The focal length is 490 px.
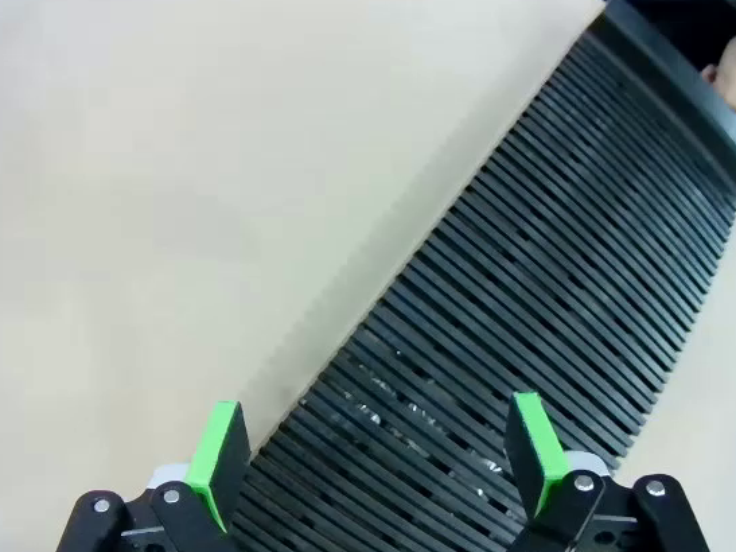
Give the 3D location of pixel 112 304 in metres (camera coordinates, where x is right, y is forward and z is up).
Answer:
(-0.138, 0.237, -0.016)

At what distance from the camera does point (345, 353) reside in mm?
237

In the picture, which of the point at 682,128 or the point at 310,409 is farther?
the point at 682,128

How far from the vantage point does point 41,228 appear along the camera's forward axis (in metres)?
0.24

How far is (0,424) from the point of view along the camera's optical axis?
0.707 feet

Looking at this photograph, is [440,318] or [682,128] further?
[682,128]

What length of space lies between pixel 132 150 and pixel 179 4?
0.11m

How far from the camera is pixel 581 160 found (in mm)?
268

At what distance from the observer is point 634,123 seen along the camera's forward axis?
280 millimetres

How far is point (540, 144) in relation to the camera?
264 mm

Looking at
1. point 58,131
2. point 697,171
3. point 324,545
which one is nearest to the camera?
point 324,545

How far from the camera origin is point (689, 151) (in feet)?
0.94

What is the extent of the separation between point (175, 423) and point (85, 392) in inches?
2.14

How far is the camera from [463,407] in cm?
23.6

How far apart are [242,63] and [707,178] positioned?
326mm

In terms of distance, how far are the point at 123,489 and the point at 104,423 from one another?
3.8 cm

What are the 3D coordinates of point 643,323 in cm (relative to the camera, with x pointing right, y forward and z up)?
(16.6, 25.9, -2.9)

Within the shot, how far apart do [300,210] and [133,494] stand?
181 mm

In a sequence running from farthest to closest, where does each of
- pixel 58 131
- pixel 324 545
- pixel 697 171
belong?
1. pixel 697 171
2. pixel 58 131
3. pixel 324 545

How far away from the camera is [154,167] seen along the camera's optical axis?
252 millimetres

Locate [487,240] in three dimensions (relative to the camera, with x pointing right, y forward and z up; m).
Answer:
(0.064, 0.256, 0.019)

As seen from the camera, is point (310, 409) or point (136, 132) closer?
point (310, 409)

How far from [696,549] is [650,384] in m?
0.21
